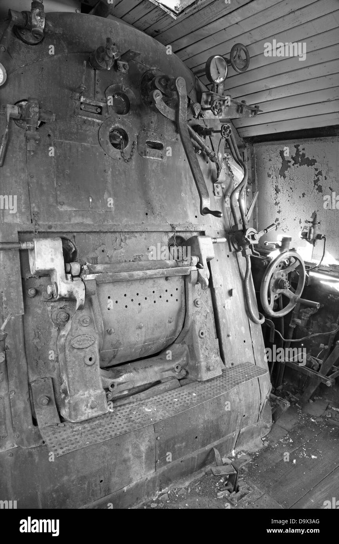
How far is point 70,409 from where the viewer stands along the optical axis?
7.61 ft

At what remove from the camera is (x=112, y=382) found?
2578mm

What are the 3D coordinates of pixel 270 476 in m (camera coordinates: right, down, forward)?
(0.78, 1.59, 2.87)

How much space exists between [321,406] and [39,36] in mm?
3939

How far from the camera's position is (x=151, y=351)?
9.64ft

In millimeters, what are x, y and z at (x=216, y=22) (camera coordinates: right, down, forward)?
(428, -2277, 3379)

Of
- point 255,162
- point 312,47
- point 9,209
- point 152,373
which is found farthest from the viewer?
point 255,162

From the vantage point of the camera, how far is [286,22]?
3.18m

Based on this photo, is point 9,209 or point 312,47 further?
point 312,47

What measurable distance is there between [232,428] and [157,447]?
77 centimetres

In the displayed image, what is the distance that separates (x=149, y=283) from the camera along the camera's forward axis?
9.14 ft

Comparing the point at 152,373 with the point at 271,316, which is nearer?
the point at 152,373

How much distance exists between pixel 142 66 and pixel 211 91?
0.68 m

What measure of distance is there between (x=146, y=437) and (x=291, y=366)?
6.68 feet

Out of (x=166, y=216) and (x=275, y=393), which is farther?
(x=275, y=393)

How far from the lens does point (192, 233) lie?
10.4 ft

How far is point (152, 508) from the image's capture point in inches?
96.8

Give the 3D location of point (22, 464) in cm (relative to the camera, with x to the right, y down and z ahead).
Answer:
(-84, 110, 211)

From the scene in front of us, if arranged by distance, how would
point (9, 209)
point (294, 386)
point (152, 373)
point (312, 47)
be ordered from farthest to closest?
point (294, 386) → point (312, 47) → point (152, 373) → point (9, 209)

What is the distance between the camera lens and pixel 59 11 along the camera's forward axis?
291 centimetres

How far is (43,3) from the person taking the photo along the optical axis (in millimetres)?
2994

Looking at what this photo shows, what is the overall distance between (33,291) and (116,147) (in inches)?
50.9

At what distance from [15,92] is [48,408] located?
6.56 feet
